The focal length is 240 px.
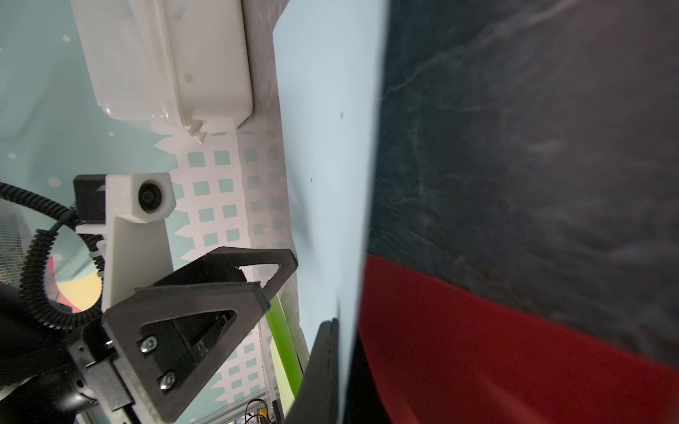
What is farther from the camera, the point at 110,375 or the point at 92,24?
the point at 92,24

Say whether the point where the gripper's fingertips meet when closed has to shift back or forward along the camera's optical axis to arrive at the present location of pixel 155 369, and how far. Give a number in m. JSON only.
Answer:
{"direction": "forward", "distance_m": 0.032}

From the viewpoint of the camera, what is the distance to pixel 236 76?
237mm

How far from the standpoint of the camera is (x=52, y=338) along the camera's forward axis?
16.1 cm

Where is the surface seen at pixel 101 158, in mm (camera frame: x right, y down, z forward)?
(-429, -79, 436)

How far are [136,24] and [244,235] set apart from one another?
1.529 feet

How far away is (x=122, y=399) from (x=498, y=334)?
184mm

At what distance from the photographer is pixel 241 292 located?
131mm

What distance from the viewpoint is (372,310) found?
94mm

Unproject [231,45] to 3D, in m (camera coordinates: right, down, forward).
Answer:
(-0.099, -0.145, 0.231)

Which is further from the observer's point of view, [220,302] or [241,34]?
[241,34]

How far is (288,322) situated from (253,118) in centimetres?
22.1

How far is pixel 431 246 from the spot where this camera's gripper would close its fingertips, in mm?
57

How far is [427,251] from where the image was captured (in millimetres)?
65

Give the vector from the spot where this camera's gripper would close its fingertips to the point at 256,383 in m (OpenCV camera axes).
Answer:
(-0.255, 0.499, 0.688)

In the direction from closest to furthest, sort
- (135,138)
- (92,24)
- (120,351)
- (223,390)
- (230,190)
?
1. (120,351)
2. (92,24)
3. (135,138)
4. (230,190)
5. (223,390)

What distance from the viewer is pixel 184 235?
1.780ft

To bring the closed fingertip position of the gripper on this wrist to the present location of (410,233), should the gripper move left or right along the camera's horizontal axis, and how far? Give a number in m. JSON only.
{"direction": "right", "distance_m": 0.022}

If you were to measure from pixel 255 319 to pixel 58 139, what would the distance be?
530 mm

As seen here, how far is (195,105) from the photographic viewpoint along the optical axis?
0.740 feet

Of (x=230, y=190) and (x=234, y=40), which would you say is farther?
(x=230, y=190)

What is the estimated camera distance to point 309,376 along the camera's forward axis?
0.068m

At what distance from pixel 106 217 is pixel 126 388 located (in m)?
0.096

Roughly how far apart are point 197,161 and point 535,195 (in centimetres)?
57.9

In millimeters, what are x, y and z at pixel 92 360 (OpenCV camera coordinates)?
(-132, 80, 129)

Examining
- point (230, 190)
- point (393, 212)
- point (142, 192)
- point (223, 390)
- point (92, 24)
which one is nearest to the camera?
point (393, 212)

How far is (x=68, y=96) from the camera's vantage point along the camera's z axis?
0.394 metres
